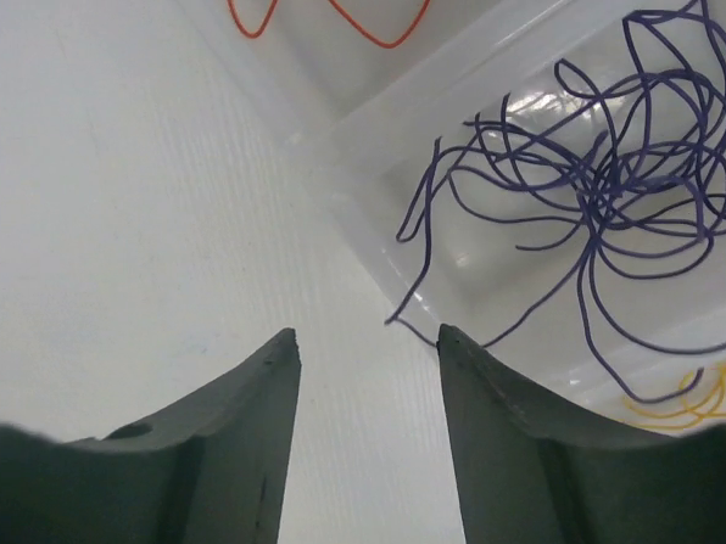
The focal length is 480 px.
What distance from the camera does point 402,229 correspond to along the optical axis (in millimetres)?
240

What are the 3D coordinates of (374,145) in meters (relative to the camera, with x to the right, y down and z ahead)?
(0.004, -0.046, 0.173)

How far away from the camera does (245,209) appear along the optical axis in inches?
10.16

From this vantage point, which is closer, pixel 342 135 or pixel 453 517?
pixel 342 135

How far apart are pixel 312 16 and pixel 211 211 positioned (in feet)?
0.374

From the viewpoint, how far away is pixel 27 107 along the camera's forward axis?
0.830 ft

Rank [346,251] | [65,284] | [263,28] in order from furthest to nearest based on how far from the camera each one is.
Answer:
1. [65,284]
2. [346,251]
3. [263,28]

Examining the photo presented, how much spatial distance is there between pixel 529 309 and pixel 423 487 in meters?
0.171

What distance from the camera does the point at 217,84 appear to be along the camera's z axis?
0.230 meters

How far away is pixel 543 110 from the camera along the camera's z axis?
20.3 cm

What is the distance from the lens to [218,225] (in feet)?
0.871

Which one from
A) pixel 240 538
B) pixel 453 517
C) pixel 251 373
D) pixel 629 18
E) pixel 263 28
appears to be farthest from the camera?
pixel 453 517

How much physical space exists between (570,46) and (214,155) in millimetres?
176

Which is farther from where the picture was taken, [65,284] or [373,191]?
[65,284]

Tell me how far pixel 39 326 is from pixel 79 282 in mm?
58

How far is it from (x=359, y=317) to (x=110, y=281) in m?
0.159

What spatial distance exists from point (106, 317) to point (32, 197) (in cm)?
8.4

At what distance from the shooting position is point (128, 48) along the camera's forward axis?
229mm

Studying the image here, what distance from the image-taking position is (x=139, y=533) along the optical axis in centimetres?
5.3

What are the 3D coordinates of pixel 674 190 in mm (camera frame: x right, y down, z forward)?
(138, -36, 206)

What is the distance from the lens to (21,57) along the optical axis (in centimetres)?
24.1

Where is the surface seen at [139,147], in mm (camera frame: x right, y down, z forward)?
(-118, -65, 252)

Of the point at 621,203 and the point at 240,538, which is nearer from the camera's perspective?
the point at 240,538
